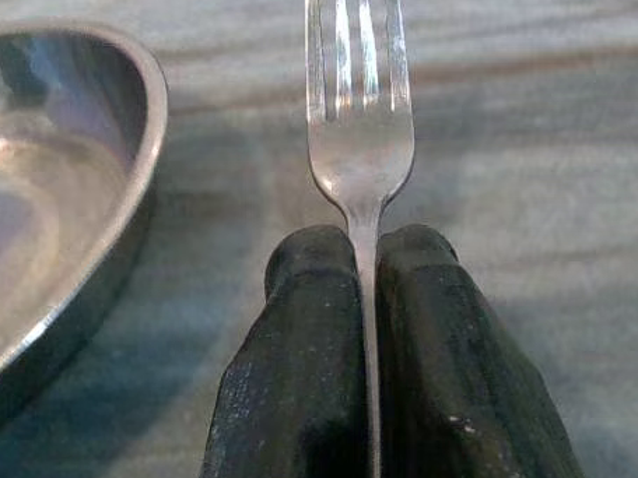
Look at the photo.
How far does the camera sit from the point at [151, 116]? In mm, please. 131 millimetres
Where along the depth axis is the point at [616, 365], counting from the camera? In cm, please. 9.3 centimetres
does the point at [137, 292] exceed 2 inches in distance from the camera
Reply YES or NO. YES
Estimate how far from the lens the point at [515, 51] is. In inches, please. 6.0 inches
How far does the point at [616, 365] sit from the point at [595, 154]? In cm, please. 5.1 centimetres
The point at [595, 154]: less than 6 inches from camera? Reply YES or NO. YES
